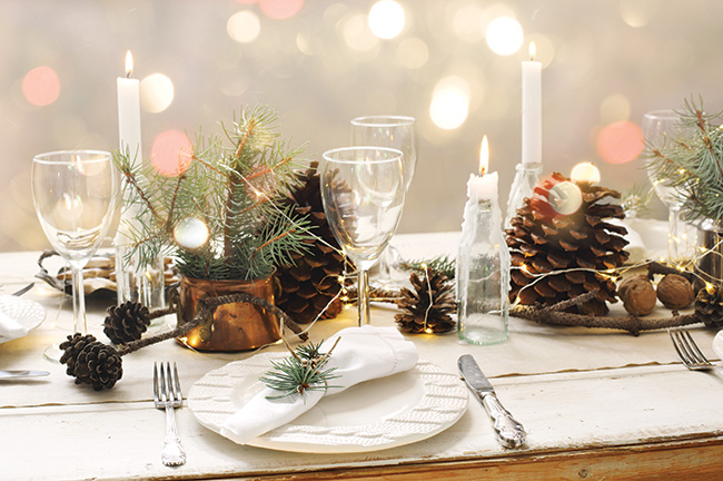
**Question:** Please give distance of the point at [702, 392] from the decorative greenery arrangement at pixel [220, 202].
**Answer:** 1.8 feet

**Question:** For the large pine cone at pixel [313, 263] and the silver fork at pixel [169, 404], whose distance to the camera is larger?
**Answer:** the large pine cone

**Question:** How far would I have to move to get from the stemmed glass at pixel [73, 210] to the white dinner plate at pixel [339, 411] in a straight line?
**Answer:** 1.1 feet

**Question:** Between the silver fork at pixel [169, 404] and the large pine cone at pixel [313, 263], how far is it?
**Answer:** 1.0 feet

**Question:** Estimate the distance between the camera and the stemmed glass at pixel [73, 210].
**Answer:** 4.0 feet

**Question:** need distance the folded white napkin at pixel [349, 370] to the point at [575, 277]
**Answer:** 1.1 feet

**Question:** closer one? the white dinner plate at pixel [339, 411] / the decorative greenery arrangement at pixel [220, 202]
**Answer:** the white dinner plate

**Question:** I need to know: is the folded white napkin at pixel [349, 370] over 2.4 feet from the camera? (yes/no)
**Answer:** yes

